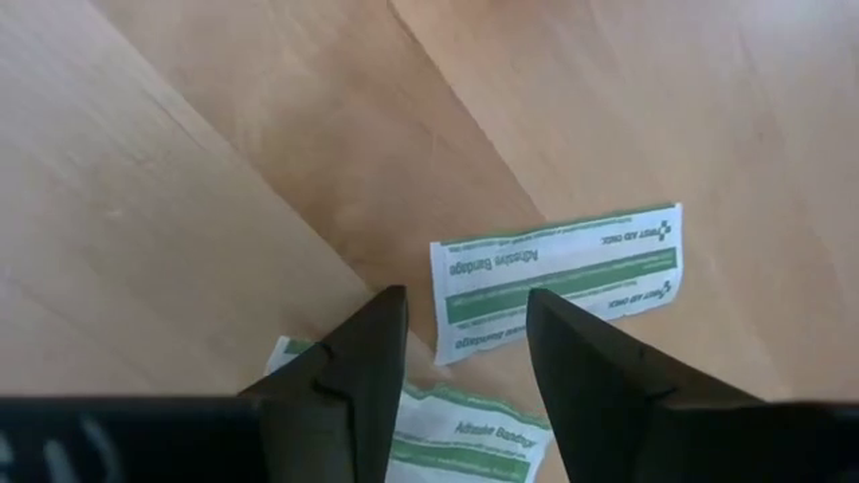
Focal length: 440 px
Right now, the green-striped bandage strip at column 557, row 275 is 2.9 centimeters from the gripper tips.
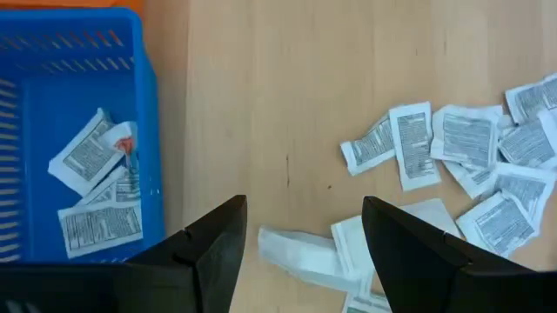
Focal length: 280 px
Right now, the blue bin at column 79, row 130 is 17.5 centimeters from the gripper tips.
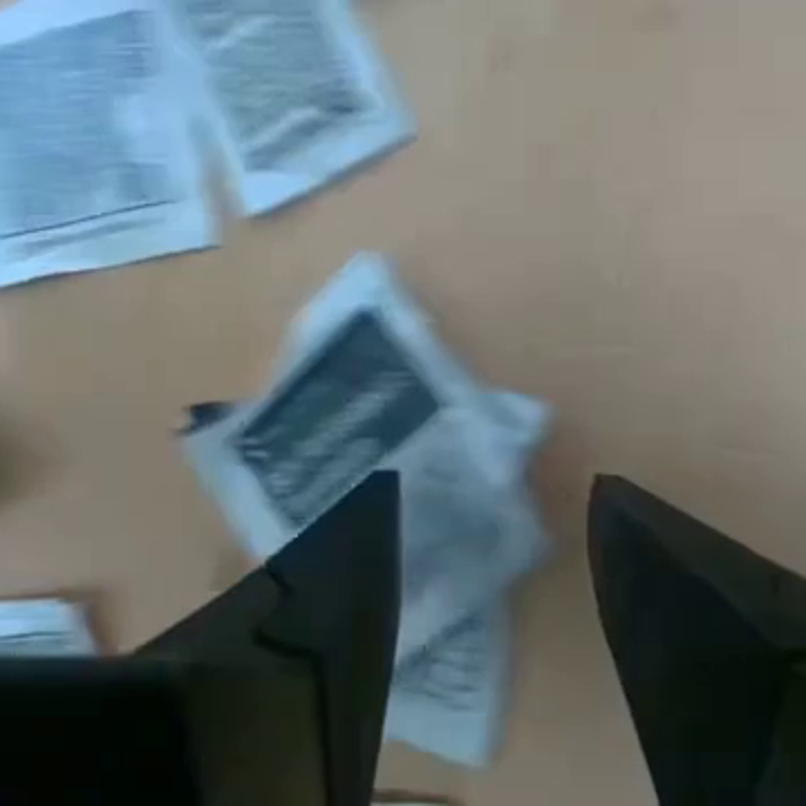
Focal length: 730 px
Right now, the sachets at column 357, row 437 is 2.8 centimeters from the gripper tips.
